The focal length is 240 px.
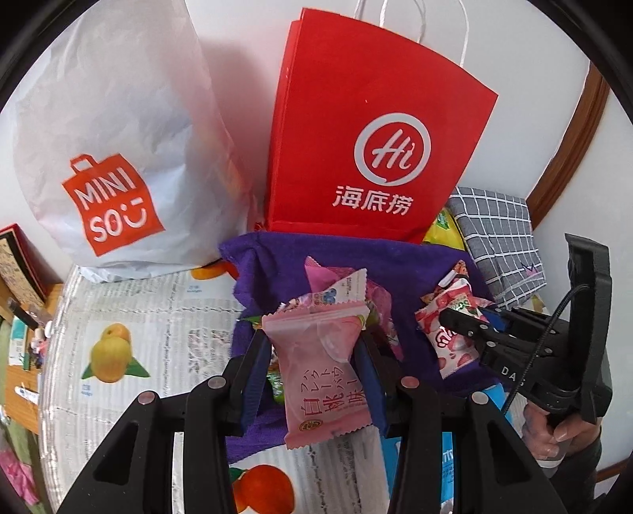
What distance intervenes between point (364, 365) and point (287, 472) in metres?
0.145

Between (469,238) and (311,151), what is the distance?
0.946ft

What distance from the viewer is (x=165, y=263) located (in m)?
0.230

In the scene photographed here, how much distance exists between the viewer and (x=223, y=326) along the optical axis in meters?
0.223

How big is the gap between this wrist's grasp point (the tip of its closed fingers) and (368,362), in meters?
0.049

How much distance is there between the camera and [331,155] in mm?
208

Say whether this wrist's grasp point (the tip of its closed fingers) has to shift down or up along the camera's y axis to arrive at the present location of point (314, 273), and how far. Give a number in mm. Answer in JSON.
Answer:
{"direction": "up", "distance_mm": 36}

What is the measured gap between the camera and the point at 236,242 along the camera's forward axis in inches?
9.56

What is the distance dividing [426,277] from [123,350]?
15.07 inches

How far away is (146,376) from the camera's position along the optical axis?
17.2 centimetres

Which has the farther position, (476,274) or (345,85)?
(476,274)

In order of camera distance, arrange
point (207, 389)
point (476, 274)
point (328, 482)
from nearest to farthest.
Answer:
1. point (207, 389)
2. point (328, 482)
3. point (476, 274)

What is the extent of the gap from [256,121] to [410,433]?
1.054 ft

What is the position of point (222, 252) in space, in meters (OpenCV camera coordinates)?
(-0.093, -0.023, 0.241)

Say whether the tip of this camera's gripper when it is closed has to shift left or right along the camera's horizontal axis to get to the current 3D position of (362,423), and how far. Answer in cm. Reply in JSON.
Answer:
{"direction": "right", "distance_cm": 2.6}

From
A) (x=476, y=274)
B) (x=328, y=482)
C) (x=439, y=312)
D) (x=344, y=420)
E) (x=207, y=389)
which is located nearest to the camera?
(x=207, y=389)

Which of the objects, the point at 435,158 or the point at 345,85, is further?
the point at 435,158

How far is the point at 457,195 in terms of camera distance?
35.3 centimetres

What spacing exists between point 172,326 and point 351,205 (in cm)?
22.8

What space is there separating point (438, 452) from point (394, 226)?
0.281 metres

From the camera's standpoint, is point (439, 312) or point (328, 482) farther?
point (439, 312)

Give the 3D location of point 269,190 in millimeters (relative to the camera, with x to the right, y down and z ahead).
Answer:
(-45, -90, 249)

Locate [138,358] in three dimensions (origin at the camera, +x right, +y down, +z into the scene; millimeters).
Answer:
(-166, 81, 180)

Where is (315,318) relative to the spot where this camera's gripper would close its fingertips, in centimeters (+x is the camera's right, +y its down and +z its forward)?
(0.2, -1.5, -2.2)

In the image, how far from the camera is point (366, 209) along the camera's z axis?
10.50 inches

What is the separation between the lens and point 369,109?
172 millimetres

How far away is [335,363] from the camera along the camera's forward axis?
108mm
